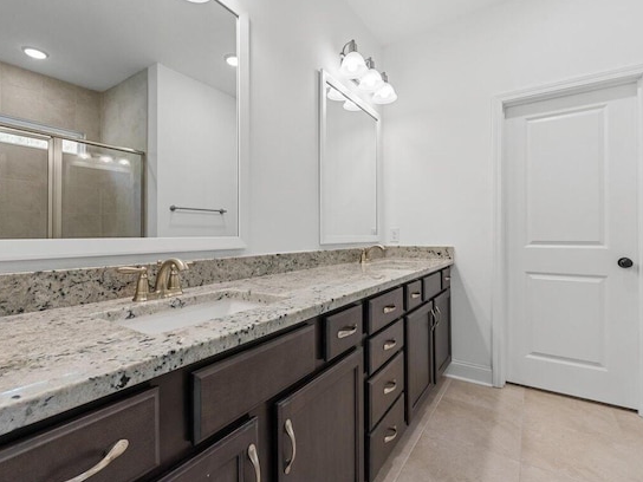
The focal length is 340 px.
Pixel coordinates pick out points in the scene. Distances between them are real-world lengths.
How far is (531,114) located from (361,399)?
7.24 feet

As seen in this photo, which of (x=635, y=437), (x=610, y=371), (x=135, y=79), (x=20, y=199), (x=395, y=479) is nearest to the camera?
(x=20, y=199)

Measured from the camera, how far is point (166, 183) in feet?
3.88

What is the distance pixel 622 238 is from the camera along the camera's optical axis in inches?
81.0

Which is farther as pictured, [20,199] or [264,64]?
[264,64]

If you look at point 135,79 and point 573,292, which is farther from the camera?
point 573,292

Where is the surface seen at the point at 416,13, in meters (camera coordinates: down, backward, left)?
(-1.61, -2.42, -0.67)

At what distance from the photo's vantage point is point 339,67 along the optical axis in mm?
2198

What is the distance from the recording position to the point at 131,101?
1.08 meters

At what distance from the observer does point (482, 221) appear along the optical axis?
2391mm

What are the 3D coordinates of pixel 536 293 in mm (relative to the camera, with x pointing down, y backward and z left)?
(350, -2316, -1429)

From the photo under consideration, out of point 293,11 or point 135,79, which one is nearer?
point 135,79

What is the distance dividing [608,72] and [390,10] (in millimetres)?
1392

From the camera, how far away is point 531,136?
7.59 feet

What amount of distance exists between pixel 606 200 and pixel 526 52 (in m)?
1.08

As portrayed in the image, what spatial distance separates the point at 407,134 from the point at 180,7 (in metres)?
1.89

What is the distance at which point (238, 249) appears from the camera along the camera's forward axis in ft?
4.74

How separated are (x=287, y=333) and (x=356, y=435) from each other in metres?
0.54

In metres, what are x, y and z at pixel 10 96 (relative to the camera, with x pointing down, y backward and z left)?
(-0.36, -0.83, 0.77)

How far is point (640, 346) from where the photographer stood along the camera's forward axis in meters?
2.00

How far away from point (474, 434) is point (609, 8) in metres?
2.54

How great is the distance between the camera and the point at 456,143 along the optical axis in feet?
8.18

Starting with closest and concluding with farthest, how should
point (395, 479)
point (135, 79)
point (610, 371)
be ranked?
1. point (135, 79)
2. point (395, 479)
3. point (610, 371)
